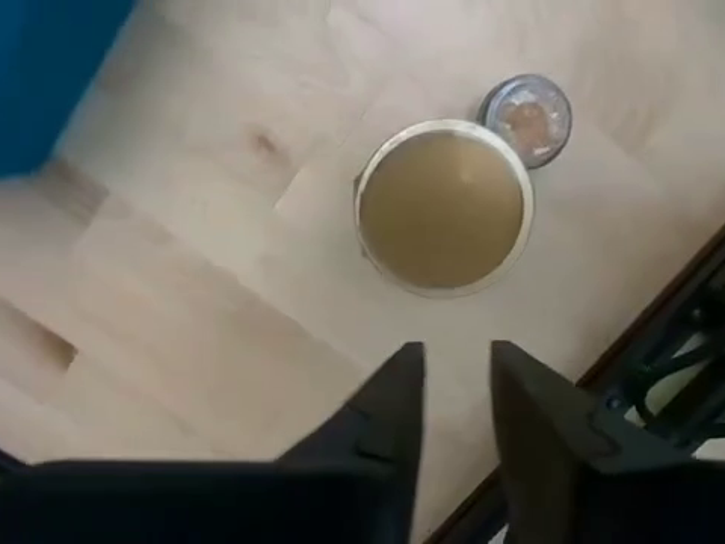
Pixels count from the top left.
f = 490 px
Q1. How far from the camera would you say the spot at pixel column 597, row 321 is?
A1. About 27.8cm.

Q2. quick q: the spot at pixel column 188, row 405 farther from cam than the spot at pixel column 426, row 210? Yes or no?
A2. Yes.

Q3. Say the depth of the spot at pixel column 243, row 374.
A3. About 30.8cm.

